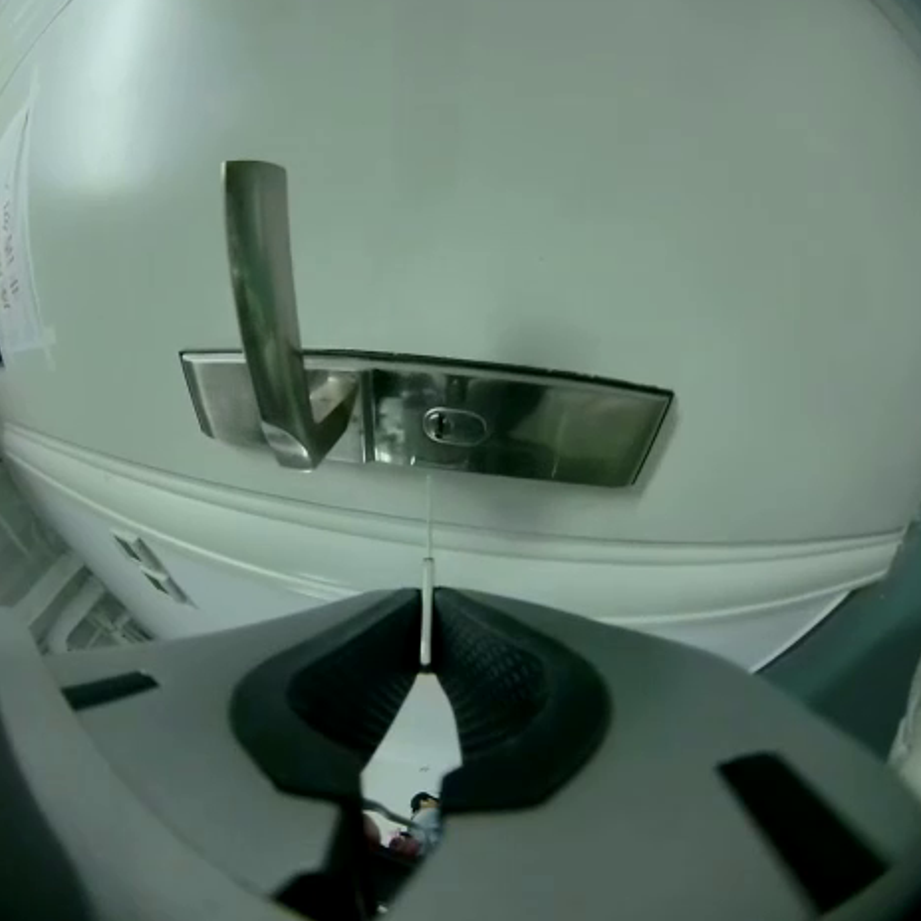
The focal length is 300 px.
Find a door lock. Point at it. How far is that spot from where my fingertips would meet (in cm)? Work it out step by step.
Where the fingertips would meet: at (410, 582), depth ≈ 10.7 cm
Door lock: at (453, 427), depth ≈ 17.4 cm
Forward = object depth - fingertip depth = 17.4 - 10.7 = 6.7 cm
Right of the fingertips ≈ 2.1 cm
Down from the fingertips ≈ -6.1 cm
Total distance = √(forward² + right² + down²) = √(6.7² + 2.1² + (-6.1)²) = 9.3 cm
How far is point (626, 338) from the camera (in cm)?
14.1
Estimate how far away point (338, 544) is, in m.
0.257
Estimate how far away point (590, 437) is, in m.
0.167
